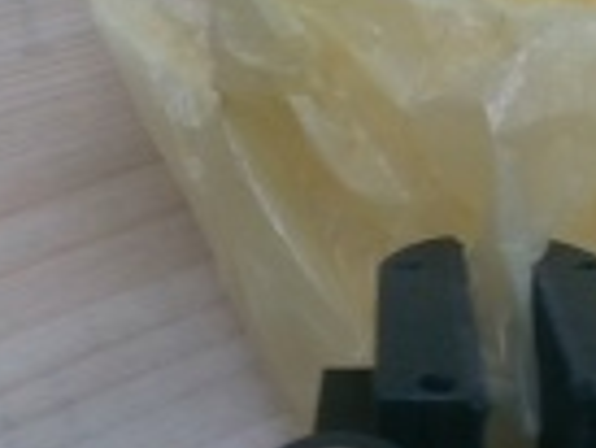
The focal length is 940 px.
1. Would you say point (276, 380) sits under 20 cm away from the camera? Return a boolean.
true
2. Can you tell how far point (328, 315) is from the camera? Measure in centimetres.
Its depth is about 11.8 cm.
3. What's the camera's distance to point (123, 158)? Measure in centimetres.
Somewhere near 17.1 cm.
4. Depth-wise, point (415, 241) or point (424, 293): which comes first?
Point (424, 293), by the look of it.
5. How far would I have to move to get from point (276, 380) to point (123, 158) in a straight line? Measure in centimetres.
Around 5.1 cm, point to point.
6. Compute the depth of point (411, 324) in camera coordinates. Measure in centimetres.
It's roughly 8.6 cm from the lens.
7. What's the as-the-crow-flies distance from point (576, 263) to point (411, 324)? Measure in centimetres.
Just about 2.2 cm.
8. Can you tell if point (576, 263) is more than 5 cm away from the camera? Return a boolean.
true
